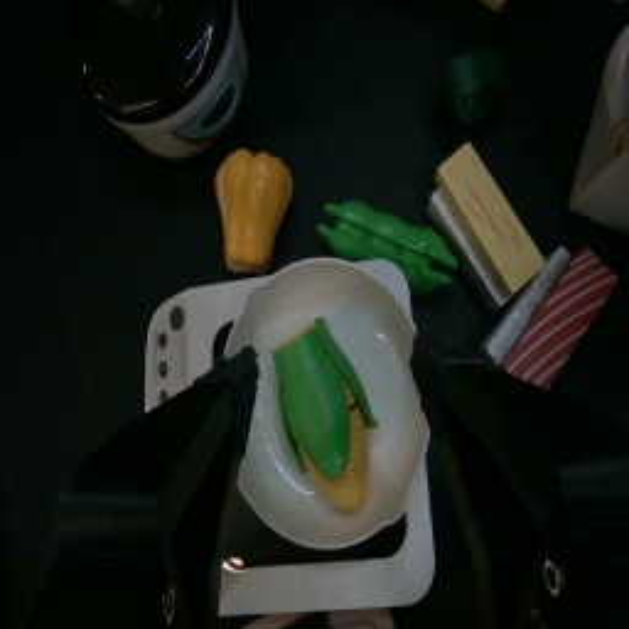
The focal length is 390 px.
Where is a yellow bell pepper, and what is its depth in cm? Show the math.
Position in the image: (251, 205)
Endpoints: (219, 211), (283, 211)
Apparent size = 283 - 219 = 64 px
True size ~ 4.4 cm
Depth = focal length * true size / apparent size = 390 * 4.4 / 64 = 26.8 cm
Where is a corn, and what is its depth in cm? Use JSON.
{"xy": [325, 411], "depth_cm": 22.3}
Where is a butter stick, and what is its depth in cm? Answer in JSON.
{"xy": [490, 214], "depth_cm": 24.1}
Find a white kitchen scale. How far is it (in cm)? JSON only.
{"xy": [404, 576], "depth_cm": 23.6}
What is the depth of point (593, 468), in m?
0.072
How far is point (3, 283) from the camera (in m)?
0.325
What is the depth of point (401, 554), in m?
0.237
